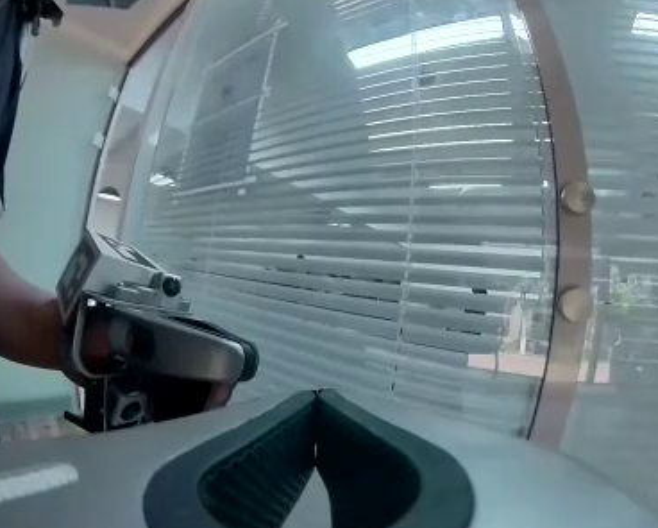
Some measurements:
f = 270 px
**Question:** Measure the straight-line distance from the blinds @ 433,258 to pixel 365,330.
**Answer:** 12.5 cm

**Question:** i need the depth for the blinds @ 433,258
**Answer:** 31.0 cm

**Question:** Camera distance of pixel 281,104?
**Answer:** 47.4 cm

**Question:** How far from the camera would you say pixel 254,249 is?
**Answer:** 46.7 cm

**Question:** Could you estimate how far pixel 379,144 is from the camera?
**Answer:** 36.4 cm

